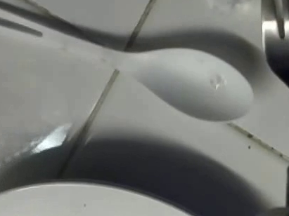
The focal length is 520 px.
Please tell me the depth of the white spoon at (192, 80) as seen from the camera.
238 mm
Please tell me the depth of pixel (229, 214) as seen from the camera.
269 mm
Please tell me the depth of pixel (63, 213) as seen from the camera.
273 mm
